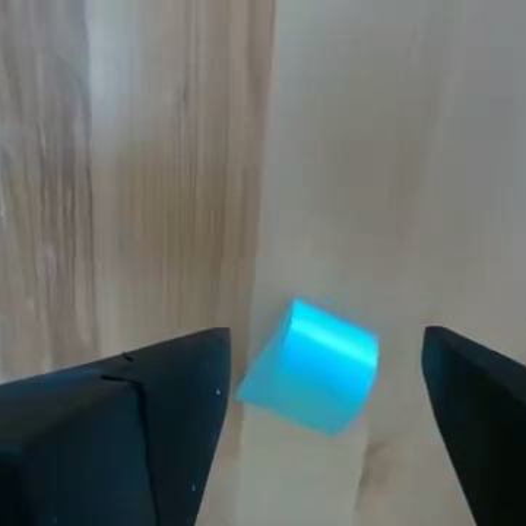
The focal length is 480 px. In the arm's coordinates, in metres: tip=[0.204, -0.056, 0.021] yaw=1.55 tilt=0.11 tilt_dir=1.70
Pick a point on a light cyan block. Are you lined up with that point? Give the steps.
Light cyan block: at (310, 370)
Spot straight below the gripper: (309, 304)
Error right in the image ≈ -0.001 m
Error up in the image ≈ -0.015 m
Image right, in the arm's axes = (cos(yaw), sin(yaw)) = (cos(1.55), sin(1.55)) = (0.021, 1.000)
Image up, in the arm's axes = (-sin(yaw), cos(yaw)) = (-1.000, 0.021)
Move = error right * image right + error up * image up = -0.001 * (0.021, 1.000) + (-0.015) * (-1.000, 0.021) = (0.015, -0.001) m
Goal = tip + move = (0.204, -0.056) + (0.015, -0.001) = (0.219, -0.057) m
Length of the move = sqrt(0.015^2 + (-0.001)^2) = 0.015 m
Lined up (within 0.02 m)? 0.015 < 0.02, so yes
